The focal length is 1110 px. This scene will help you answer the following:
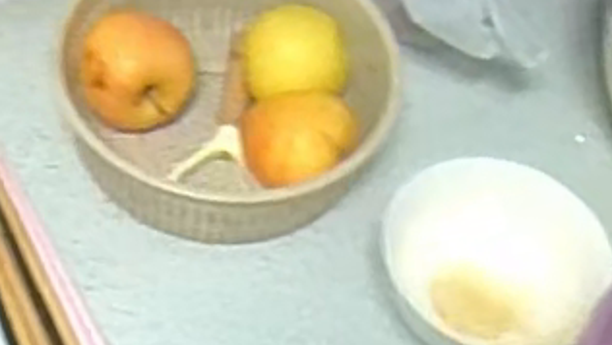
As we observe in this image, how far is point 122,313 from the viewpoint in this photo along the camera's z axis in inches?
25.05

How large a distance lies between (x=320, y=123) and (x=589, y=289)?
0.178 metres

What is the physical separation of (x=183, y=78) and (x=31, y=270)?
150 millimetres

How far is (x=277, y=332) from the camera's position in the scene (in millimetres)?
646

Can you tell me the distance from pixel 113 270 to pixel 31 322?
0.060 meters

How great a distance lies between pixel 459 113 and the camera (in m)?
0.765

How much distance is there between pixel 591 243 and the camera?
2.089 ft

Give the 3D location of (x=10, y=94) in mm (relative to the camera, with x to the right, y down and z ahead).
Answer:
(-197, -53, 731)

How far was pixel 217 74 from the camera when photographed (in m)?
0.744

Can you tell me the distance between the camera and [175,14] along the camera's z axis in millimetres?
738

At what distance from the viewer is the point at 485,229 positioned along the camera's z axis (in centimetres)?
64.8

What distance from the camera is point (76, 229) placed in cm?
66.5

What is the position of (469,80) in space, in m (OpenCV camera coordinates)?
(0.112, -0.063, 0.784)

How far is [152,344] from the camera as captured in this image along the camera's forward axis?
0.628 metres

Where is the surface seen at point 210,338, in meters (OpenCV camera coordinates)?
(-0.055, 0.095, 0.638)
